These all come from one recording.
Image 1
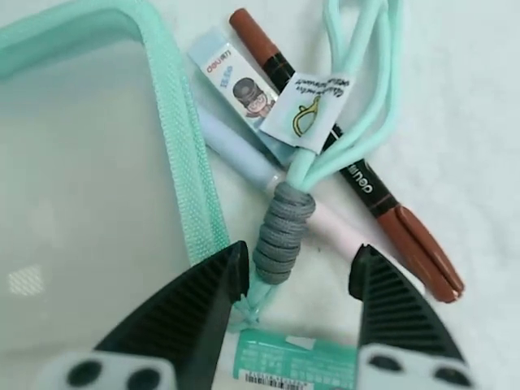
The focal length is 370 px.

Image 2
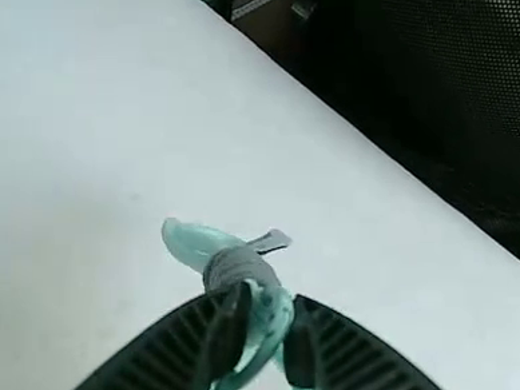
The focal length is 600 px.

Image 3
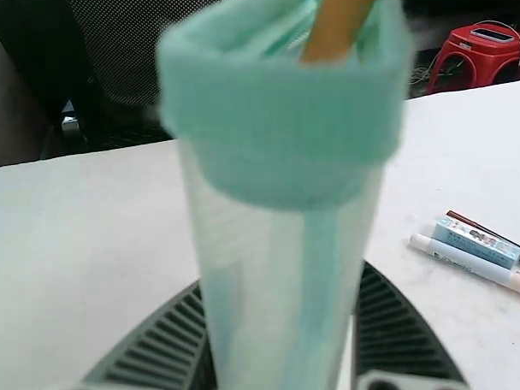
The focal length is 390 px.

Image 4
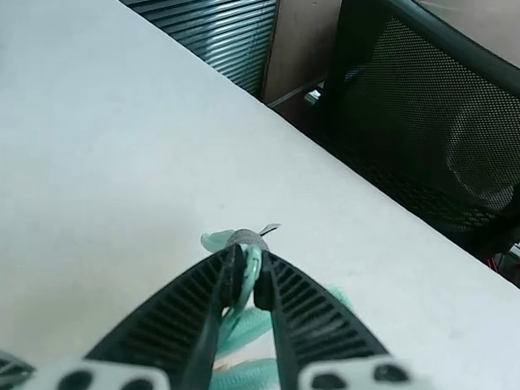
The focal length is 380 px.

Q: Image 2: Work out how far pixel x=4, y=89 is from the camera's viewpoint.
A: 32.5 centimeters
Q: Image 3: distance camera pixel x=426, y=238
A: 28.2 centimeters
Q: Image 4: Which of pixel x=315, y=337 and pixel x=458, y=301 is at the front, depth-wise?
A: pixel x=315, y=337
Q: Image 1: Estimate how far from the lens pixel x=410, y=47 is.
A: 14.5 centimeters
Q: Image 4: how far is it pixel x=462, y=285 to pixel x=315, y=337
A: 30.2 centimeters
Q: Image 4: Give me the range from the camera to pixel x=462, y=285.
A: 33.8 centimeters
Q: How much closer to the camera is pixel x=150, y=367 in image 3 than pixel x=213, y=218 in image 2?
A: 21.6 centimeters
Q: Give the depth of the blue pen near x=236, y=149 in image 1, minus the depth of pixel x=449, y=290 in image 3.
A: -10.6 centimeters
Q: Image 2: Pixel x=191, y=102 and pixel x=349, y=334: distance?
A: 25.6 centimeters
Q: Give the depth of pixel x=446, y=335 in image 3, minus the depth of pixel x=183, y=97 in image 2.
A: -11.5 centimeters
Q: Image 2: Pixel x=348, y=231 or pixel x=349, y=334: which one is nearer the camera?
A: pixel x=349, y=334
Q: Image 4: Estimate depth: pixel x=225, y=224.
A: 31.1 centimeters
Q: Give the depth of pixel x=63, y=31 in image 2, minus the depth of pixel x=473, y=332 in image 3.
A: 11.4 centimeters
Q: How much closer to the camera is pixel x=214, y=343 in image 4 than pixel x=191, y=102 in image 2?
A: 24.1 centimeters
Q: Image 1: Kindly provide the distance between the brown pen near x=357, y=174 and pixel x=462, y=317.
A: 7.0 centimeters
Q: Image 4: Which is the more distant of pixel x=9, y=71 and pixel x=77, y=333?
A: pixel x=9, y=71
